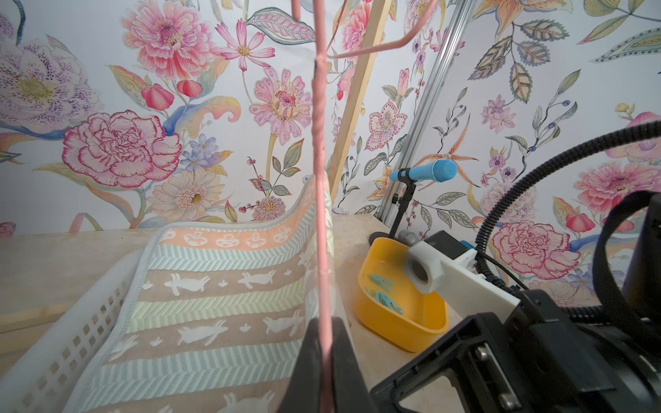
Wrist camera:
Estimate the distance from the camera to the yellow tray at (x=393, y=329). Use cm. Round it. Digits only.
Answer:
39
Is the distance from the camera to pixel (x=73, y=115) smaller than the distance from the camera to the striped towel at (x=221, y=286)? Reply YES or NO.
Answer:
NO.
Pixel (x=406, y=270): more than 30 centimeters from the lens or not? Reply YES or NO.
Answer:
NO.
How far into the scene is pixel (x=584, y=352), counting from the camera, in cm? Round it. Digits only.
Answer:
10
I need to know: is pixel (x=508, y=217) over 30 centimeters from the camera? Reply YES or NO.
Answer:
YES.
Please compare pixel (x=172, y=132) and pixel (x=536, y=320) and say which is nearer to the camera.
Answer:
pixel (x=536, y=320)
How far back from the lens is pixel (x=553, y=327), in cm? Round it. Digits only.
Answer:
11
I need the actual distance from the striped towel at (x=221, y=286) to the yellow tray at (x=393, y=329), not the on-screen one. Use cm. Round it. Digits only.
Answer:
28
